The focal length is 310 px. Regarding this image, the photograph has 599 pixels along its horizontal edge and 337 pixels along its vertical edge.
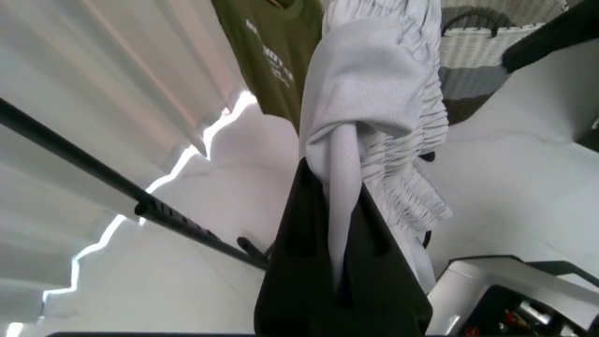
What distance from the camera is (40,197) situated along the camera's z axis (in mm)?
1052

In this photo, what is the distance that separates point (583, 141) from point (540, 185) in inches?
9.33

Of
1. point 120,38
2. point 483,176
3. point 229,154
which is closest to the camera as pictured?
point 120,38

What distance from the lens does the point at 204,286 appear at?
117.2 centimetres

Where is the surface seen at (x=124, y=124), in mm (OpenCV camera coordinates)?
(-658, -176, 1144)

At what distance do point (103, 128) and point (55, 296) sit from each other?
2.545 ft

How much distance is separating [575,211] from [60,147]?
4.552 ft

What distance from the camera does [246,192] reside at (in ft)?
4.331

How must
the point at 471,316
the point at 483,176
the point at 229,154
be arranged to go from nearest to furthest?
the point at 471,316 < the point at 483,176 < the point at 229,154

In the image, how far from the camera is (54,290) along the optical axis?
1238mm

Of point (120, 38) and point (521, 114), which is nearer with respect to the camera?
point (120, 38)

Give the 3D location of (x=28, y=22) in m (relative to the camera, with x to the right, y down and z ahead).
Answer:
(-0.714, -0.391, 0.794)

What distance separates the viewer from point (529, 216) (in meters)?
1.038

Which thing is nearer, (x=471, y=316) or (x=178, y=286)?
(x=471, y=316)

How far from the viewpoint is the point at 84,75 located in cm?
95.5

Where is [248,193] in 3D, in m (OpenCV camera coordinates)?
(-0.214, 0.100, 1.315)

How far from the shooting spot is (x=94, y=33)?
2.988 feet

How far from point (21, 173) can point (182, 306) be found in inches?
27.54

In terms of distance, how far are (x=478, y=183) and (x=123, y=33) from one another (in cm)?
134.3

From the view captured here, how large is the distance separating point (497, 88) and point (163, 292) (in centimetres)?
147.8

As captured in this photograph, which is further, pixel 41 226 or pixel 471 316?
pixel 41 226

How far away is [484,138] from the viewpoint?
1.206 m

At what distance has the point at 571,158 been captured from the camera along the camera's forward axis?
109.1 cm
